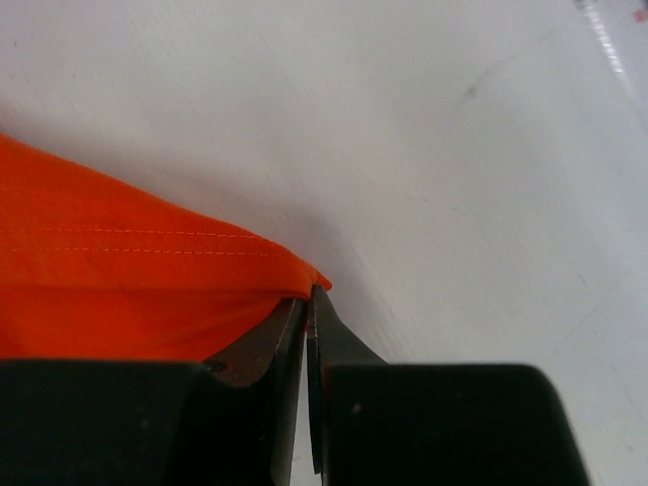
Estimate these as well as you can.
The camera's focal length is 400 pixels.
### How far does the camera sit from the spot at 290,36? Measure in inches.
Approx. 7 inches

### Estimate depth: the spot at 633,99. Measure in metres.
Approx. 0.19 metres

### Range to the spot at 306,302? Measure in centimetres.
Approx. 13 centimetres

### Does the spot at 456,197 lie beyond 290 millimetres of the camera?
No

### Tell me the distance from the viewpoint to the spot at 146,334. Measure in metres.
Approx. 0.15 metres

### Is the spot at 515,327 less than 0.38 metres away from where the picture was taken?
Yes

